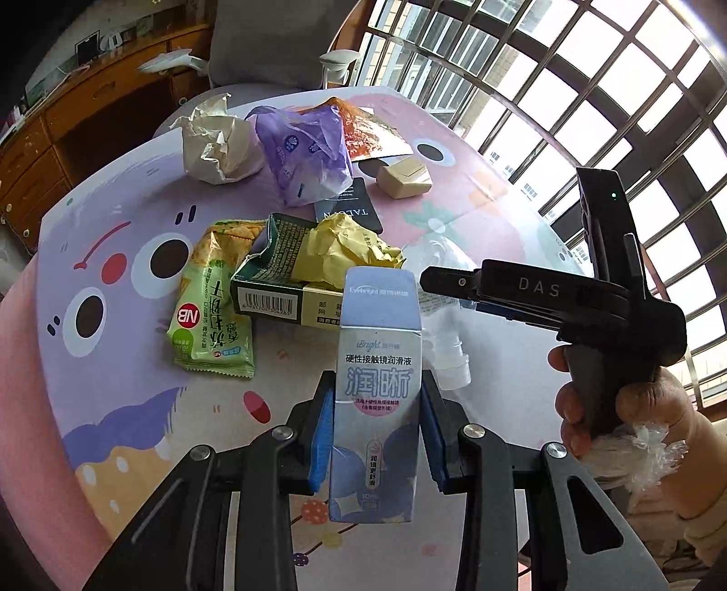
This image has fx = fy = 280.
Q: How far does the green snack wrapper at [211, 299] lie from the point of view of this shot? Tell me briefly.
A: 7.4 inches from the camera.
Q: Which is closest to the camera between the crumpled white paper at [218, 146] and the dark green box at [272, 291]? Answer in a sentence.
A: The dark green box is the nearer one.
Q: Is the point at [334, 282] nearer to the camera than the purple plastic bag at [305, 154], or the other way round? Answer in a sentence.
A: The nearer one is the point at [334, 282].
Q: What's the 3D distance the dark green box at [272, 291] to the tall pale-blue carton at [375, 399]? Answer in a sentence.
A: It comes to 4.2 inches.
